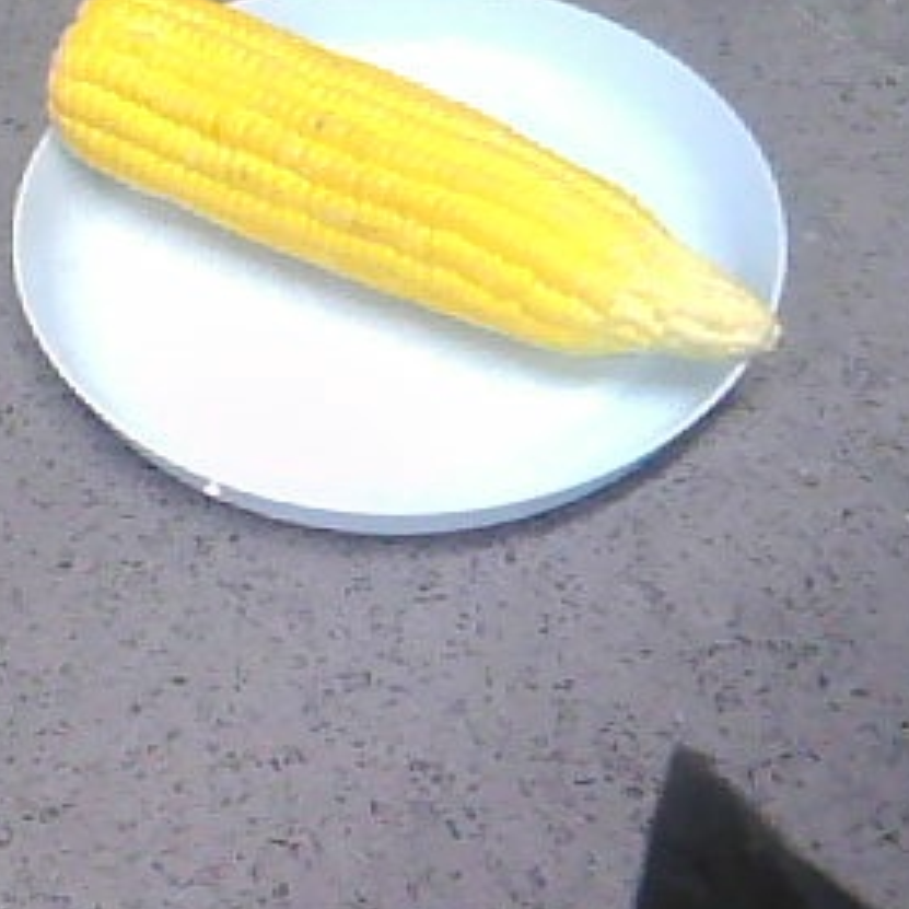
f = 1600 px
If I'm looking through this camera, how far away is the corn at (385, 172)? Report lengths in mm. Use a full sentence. The corn at (385, 172) appears at a camera distance of 356 mm.
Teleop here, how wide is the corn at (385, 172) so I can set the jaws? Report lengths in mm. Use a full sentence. From the image, the width of the corn at (385, 172) is estimated at 45 mm.
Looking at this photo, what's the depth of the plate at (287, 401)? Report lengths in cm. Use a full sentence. In camera coordinates, the plate at (287, 401) has a depth of 37.2 cm.
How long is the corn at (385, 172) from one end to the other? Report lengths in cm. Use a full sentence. The real-world length of the corn at (385, 172) comes to approximately 17.9 cm.
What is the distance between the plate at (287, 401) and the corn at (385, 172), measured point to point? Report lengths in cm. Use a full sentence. Between the plate at (287, 401) and the corn at (385, 172), the distance is 5.6 cm.
